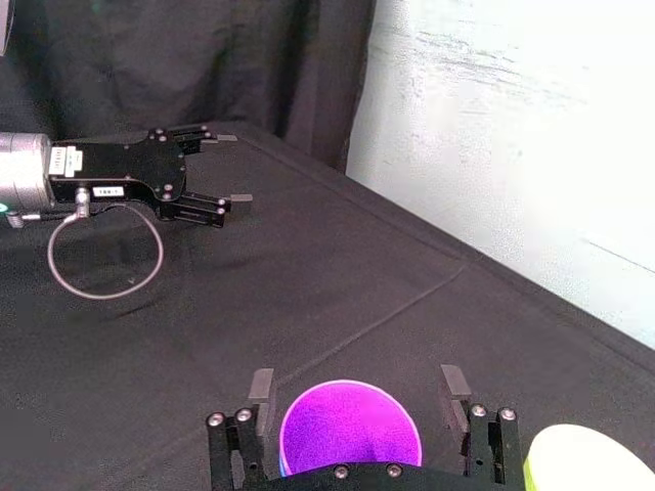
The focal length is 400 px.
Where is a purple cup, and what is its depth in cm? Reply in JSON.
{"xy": [344, 419], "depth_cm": 21.5}
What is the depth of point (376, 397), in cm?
20.3
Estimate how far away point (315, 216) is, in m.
0.526
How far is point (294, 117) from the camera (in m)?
0.830
